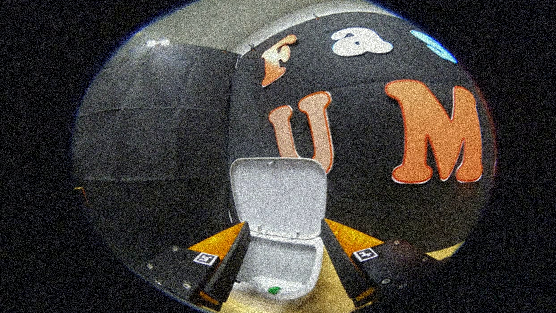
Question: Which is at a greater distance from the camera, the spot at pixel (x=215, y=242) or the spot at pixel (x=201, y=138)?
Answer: spot at pixel (x=201, y=138)

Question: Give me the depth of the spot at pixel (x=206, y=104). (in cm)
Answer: 69.7

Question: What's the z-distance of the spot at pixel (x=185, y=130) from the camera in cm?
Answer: 64.6

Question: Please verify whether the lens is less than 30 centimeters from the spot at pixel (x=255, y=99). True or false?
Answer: false

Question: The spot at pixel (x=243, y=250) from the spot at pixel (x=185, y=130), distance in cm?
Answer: 76.1

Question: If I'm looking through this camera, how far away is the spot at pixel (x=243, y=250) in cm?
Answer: 10.2

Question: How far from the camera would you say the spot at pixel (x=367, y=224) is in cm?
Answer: 34.5

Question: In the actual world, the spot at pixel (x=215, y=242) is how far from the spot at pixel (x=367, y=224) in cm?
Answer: 45.7

